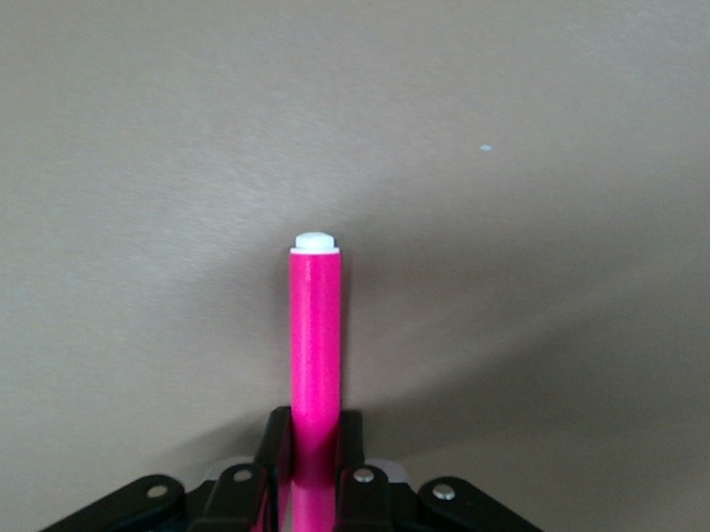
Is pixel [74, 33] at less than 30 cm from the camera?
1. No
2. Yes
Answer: 2. Yes
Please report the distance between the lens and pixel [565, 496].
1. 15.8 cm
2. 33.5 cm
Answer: 1. 15.8 cm
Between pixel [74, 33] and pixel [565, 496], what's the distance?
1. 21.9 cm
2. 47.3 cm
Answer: 1. 21.9 cm
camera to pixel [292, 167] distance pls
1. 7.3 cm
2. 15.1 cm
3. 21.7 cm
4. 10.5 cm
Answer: 2. 15.1 cm
